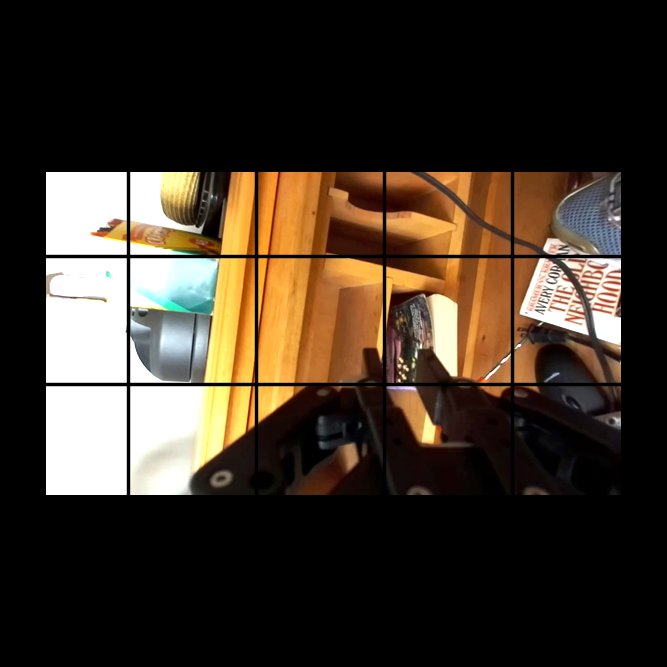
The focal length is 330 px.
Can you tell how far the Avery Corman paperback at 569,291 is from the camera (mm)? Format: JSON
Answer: {"estimate_mm": 410}
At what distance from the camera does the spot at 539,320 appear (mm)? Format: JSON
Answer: {"estimate_mm": 462}
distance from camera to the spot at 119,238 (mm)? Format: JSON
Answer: {"estimate_mm": 265}
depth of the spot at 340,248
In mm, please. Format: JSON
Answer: {"estimate_mm": 478}
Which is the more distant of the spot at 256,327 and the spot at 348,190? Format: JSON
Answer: {"estimate": "spot at 348,190"}
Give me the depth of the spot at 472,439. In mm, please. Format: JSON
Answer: {"estimate_mm": 94}
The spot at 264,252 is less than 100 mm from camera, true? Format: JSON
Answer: {"estimate": false}
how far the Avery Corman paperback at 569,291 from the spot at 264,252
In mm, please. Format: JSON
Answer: {"estimate_mm": 372}
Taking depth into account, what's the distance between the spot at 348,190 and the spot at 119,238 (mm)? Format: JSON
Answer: {"estimate_mm": 311}
